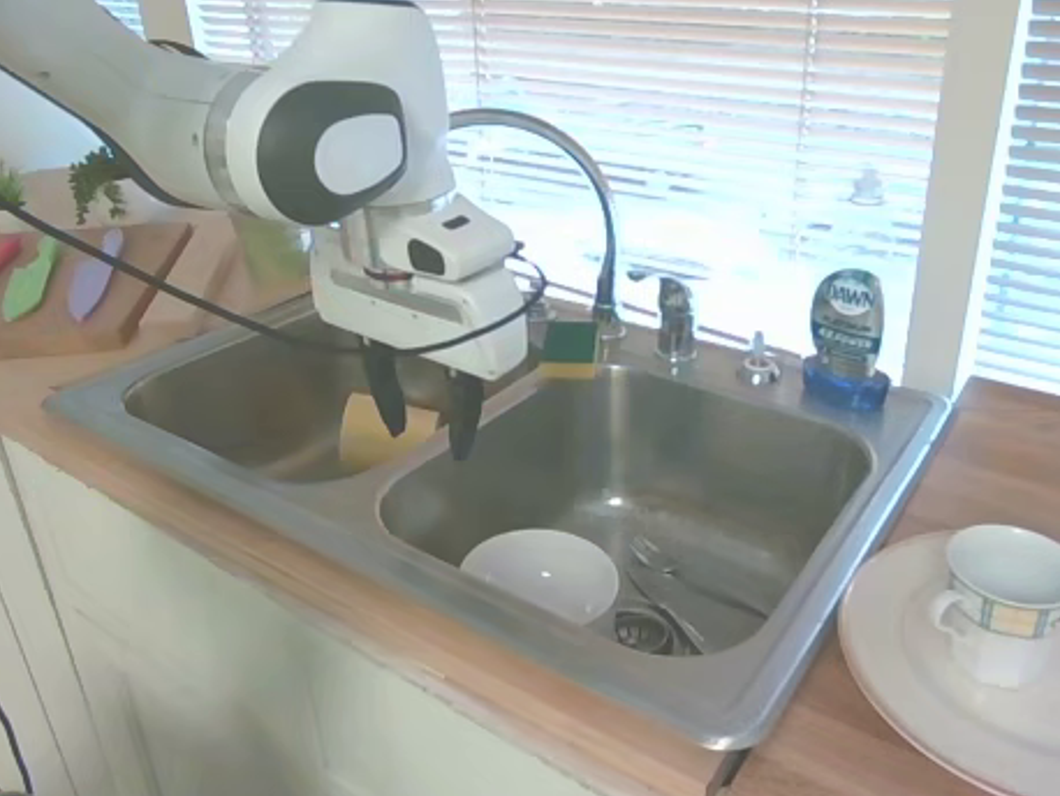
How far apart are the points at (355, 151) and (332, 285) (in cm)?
20.3
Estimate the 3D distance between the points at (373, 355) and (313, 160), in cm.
24.4
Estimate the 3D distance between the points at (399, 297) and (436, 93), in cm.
15.5
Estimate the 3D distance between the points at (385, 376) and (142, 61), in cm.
29.7
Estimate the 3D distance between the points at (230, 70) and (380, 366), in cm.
26.6
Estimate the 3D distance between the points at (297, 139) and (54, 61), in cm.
13.6
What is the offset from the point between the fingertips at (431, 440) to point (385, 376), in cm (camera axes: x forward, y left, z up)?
-0.8, 3.7, 5.4
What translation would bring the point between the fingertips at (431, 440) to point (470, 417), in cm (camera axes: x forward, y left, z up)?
-5.0, -3.8, 2.3
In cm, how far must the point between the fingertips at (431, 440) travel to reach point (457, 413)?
6.9
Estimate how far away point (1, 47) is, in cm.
46.9
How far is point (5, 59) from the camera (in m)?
0.48
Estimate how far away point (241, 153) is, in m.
0.52
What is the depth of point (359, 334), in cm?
73.6
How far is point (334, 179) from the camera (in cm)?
53.3
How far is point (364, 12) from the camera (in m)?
0.56
